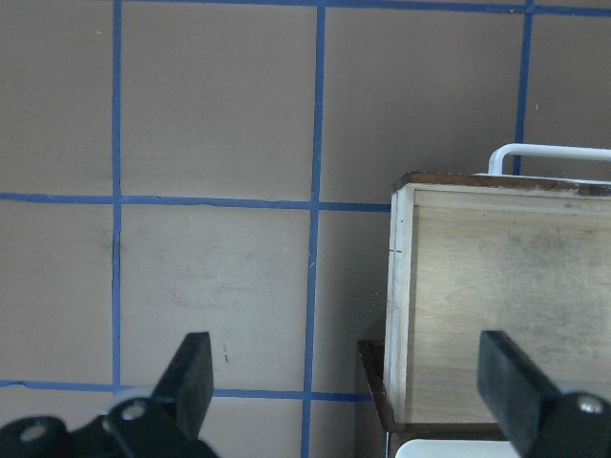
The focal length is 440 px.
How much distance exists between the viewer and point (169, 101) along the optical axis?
0.533 metres

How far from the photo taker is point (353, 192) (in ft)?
1.755

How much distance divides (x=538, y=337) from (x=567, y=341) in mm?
27

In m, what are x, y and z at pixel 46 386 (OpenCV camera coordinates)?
(-0.323, 0.193, 0.544)

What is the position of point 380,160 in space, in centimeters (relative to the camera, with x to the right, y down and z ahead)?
(8.7, -8.4, 53.4)

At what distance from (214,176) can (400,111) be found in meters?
0.238

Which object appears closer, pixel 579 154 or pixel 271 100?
pixel 579 154

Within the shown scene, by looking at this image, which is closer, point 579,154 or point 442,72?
point 579,154

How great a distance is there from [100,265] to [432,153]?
1.396ft

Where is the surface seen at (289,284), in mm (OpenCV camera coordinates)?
(-22, 66, 539)

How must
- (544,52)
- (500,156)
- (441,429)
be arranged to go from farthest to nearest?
(544,52), (500,156), (441,429)

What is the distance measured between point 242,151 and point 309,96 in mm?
103

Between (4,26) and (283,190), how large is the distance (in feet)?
1.285

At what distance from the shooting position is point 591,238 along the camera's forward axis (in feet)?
1.333

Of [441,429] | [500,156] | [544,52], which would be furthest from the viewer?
[544,52]

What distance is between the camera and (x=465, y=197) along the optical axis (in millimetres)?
392

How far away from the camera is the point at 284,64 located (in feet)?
1.740

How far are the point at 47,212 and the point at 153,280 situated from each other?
0.502 ft

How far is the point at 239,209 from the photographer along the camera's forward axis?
21.10 inches

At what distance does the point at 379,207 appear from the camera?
53.5 cm

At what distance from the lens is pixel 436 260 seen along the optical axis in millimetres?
405

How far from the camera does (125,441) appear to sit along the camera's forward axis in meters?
0.087
